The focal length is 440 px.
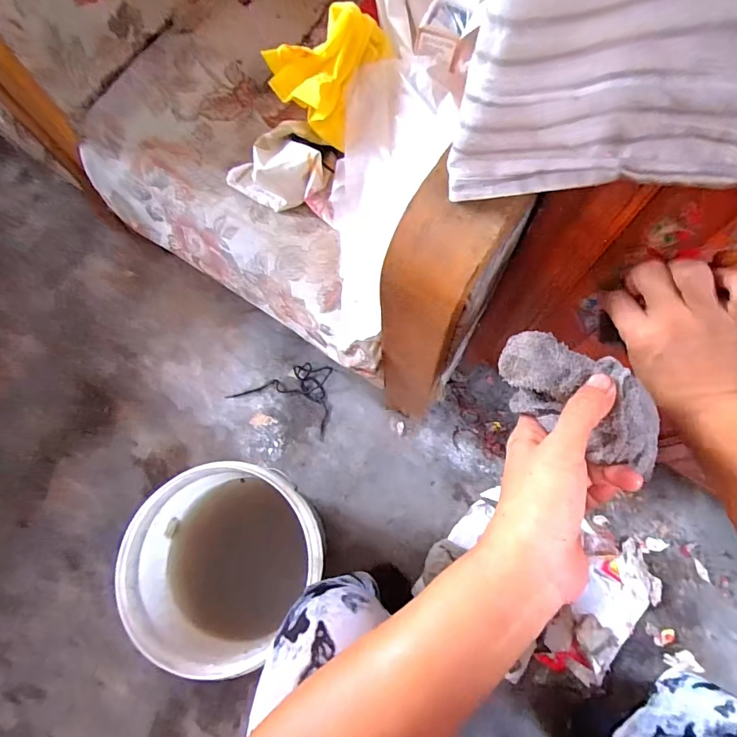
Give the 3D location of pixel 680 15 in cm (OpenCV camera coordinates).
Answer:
(14.6, -16.5, 20.8)

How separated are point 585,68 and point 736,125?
90 millimetres

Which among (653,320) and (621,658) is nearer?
(653,320)

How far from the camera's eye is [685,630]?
723 millimetres

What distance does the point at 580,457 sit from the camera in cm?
25.9

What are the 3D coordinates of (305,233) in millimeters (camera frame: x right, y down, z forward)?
(-88, -188, 619)

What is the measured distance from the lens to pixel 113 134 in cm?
65.5

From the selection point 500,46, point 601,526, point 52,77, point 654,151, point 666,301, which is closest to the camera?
point 500,46

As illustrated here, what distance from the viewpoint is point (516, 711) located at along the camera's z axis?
0.693 m

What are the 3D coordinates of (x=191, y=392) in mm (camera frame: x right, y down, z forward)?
(-345, 47, 866)

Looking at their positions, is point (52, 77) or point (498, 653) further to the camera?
point (52, 77)

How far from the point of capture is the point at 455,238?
347mm

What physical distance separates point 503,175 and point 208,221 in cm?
46.8

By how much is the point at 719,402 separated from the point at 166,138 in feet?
2.477

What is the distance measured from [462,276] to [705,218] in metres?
0.171

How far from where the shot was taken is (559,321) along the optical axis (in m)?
0.520

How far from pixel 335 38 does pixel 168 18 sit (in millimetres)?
318

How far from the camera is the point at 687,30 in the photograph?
0.699 feet

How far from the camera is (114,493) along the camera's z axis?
840 millimetres

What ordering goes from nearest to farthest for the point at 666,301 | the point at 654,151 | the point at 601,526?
the point at 654,151 → the point at 666,301 → the point at 601,526

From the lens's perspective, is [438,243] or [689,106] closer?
[689,106]

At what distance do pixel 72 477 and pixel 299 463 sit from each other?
1.335 feet

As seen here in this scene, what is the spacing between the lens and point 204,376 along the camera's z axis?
2.897 feet
